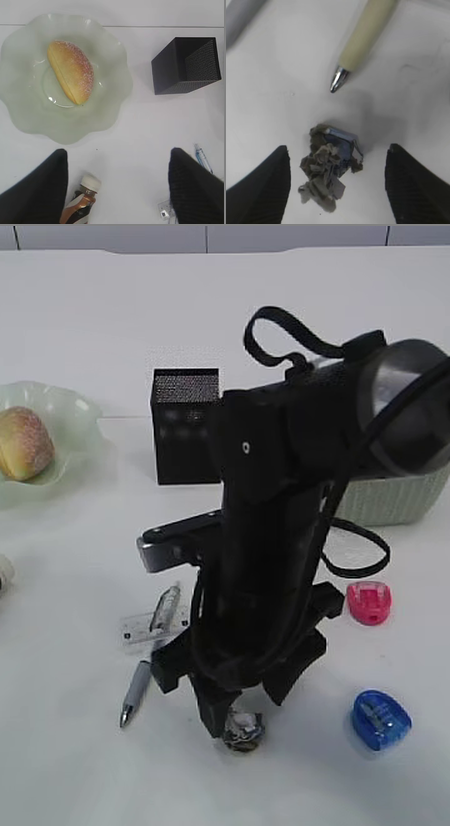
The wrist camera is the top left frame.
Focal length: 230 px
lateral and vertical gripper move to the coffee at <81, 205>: 5.4 cm left and 20.2 cm down
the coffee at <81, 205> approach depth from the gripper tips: 17.7 cm
